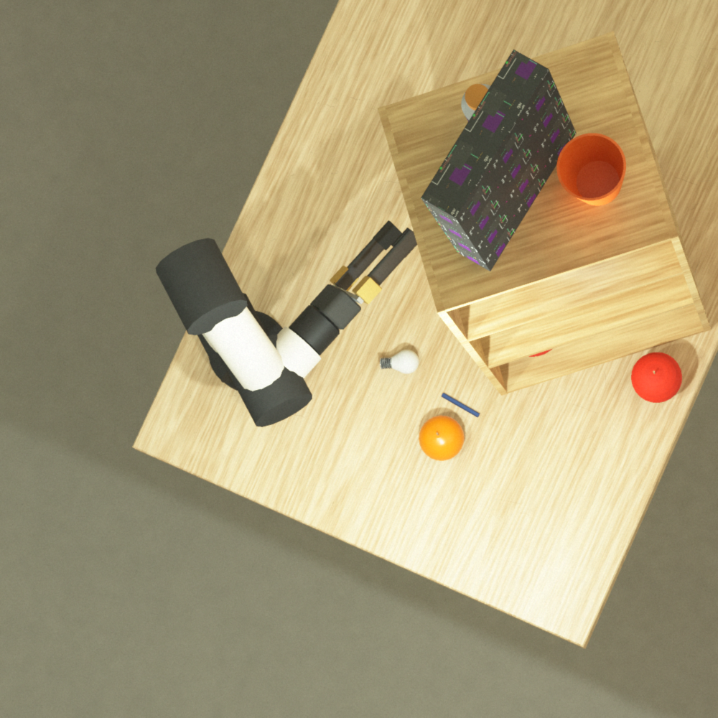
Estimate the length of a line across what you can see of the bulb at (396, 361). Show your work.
Physical span ~ 5.6 cm
Edges: (380, 361), (418, 361)
Span in pixels = 418 - 380 = 38 px
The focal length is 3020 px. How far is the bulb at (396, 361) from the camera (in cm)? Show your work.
Distance from the camera = focal length * physical span / span in pixels = 3020 * 5.6 / 38 = 445.1 cm
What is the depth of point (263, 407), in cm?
405.2
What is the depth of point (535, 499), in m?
4.189
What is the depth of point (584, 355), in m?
4.205
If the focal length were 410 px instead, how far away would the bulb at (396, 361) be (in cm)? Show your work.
Distance from the camera = focal length * physical span / span in pixels = 410 * 5.6 / 38 = 60.4 cm
